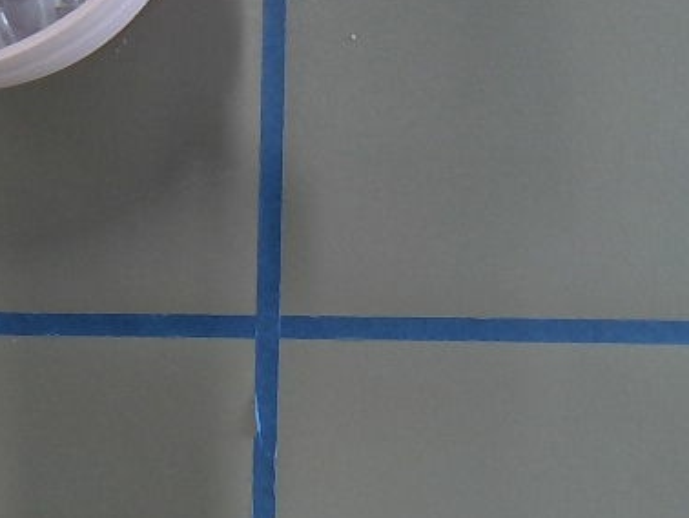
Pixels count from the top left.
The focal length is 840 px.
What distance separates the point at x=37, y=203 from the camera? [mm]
360 millimetres

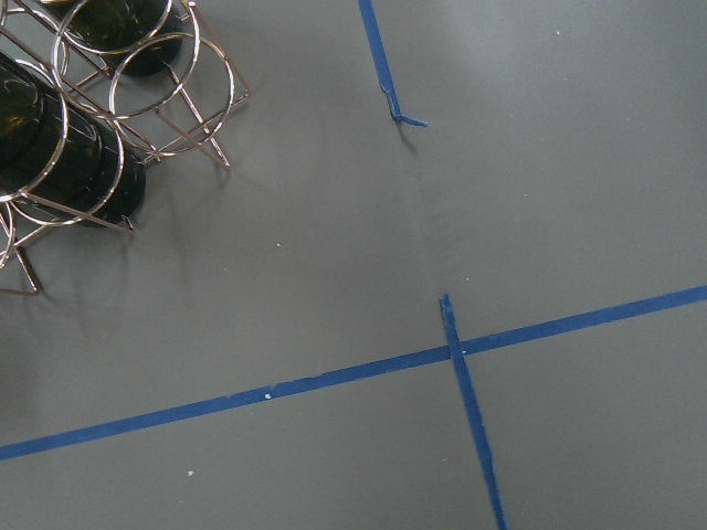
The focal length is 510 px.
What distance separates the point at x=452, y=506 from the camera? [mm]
347 millimetres

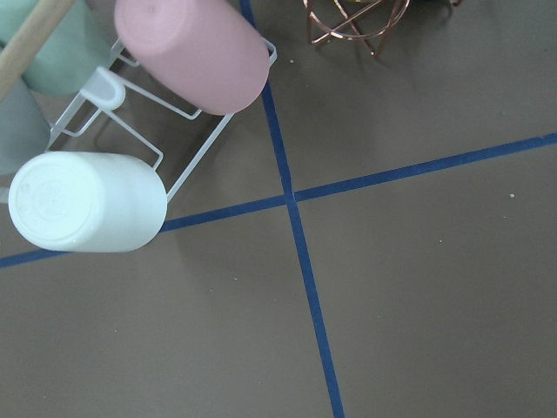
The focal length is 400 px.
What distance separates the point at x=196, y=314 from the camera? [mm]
366 millimetres

